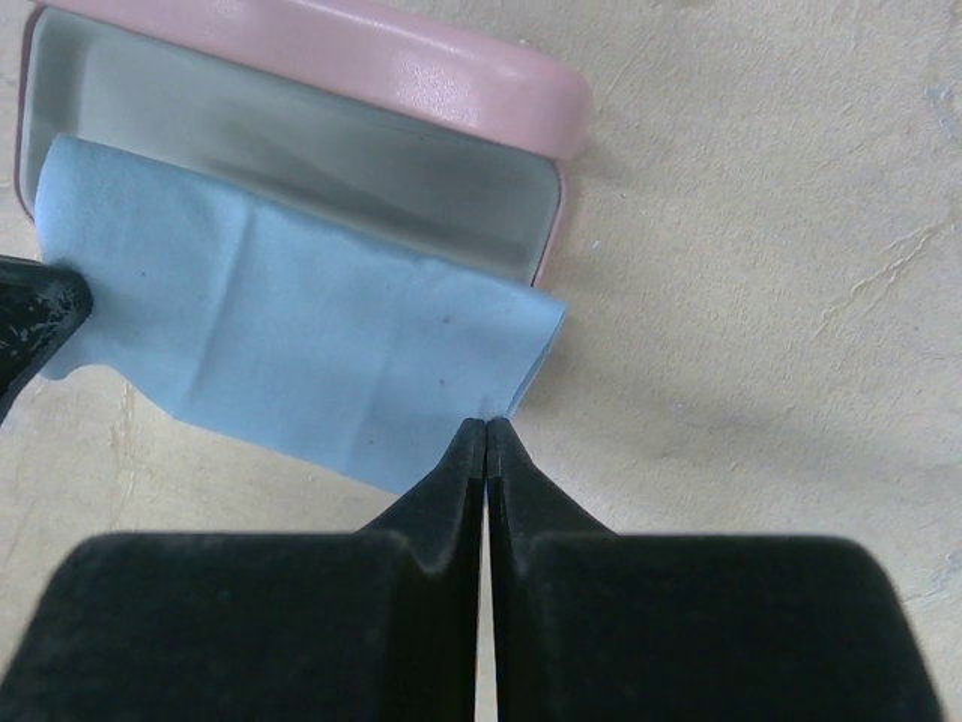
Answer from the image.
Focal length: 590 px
1. How wide is the light blue cloth seen at 275,327, so I know how far to open the claw?
About 6.1 cm, judging by the image.
2. From the light blue cloth seen at 275,327, how far is the pink lid seen at 415,66?
Roughly 8.2 cm.
3. Let me know the length of the light blue cloth seen at 275,327.
Estimated 12.0 cm.
